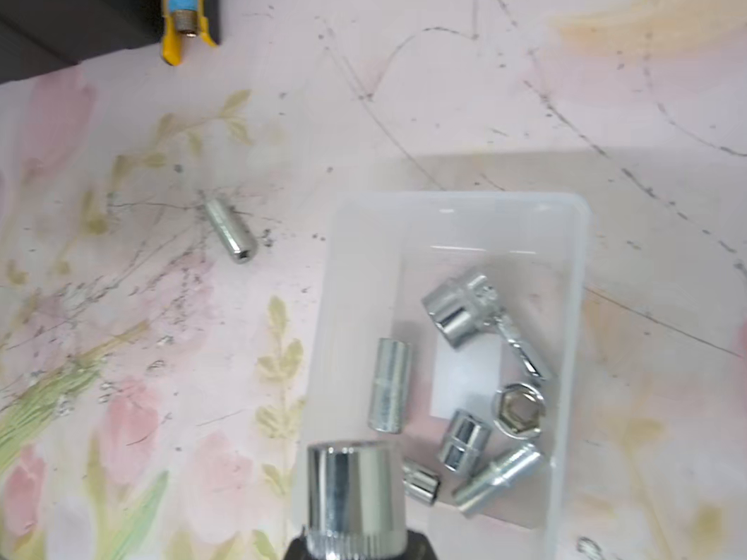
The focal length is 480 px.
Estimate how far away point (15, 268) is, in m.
0.460
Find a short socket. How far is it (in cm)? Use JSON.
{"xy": [423, 482], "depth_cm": 24.6}
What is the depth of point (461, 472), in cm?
23.5
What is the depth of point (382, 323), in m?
0.288
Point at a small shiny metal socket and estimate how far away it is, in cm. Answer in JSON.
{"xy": [522, 459], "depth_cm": 22.7}
